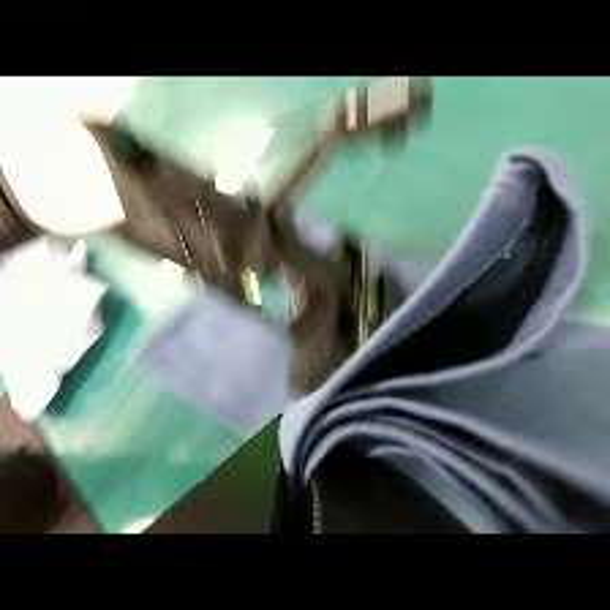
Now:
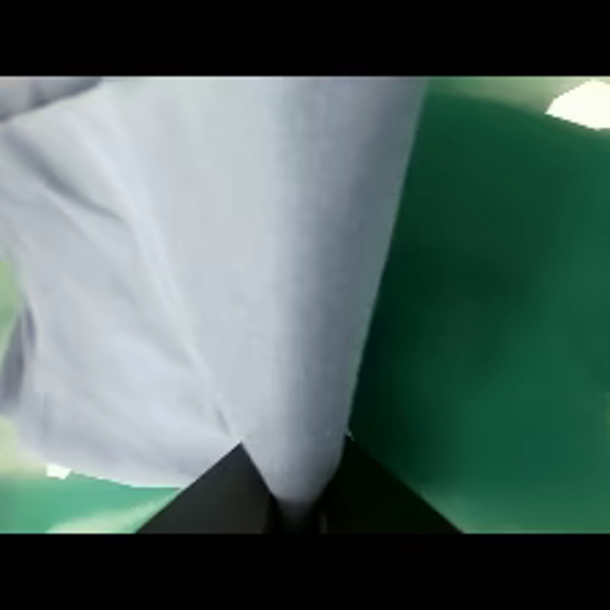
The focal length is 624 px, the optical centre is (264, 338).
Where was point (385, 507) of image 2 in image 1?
on the gripper
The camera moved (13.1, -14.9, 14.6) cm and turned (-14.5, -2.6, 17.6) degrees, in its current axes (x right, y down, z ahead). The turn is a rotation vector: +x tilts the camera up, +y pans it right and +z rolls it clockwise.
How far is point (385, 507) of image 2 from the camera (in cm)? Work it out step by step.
Same point in image 1: it moves with the camera, so can't triangulate
Depth ≈ 11.1 cm
